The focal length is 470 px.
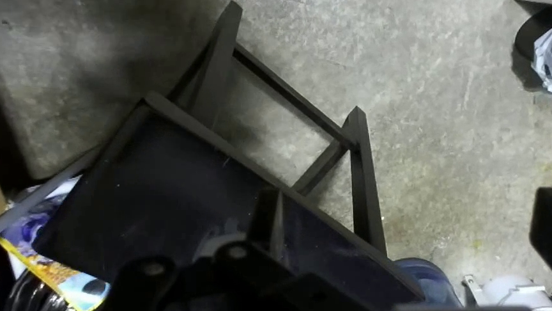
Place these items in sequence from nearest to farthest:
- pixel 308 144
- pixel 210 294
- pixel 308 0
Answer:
pixel 210 294
pixel 308 0
pixel 308 144

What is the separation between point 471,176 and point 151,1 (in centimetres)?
97.5

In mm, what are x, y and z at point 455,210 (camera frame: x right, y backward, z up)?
(538, -1360, -164)

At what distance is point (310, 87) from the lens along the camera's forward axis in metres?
1.213

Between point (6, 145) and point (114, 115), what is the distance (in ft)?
0.933

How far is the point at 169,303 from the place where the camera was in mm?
102

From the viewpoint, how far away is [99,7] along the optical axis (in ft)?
3.732

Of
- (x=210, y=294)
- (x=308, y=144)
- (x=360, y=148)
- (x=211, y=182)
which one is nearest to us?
(x=210, y=294)

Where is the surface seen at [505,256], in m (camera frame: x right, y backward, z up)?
(0.724, -1.428, -0.321)

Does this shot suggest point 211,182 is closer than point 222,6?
Yes

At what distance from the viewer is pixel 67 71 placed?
3.922 feet

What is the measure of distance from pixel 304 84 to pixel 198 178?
0.701 metres

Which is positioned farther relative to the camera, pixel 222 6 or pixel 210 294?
pixel 222 6

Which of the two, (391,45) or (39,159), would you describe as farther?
(39,159)

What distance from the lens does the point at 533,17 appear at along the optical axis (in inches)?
45.05

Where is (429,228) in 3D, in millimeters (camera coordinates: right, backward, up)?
(462, -1383, -220)

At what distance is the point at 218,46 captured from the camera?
0.858 meters

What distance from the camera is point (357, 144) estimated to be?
3.382 feet

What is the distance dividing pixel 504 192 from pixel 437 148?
0.263 metres

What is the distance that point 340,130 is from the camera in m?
1.023

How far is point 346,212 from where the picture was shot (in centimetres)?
129.9

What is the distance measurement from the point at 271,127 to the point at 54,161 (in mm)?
572

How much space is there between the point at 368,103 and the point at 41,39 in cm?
81.3
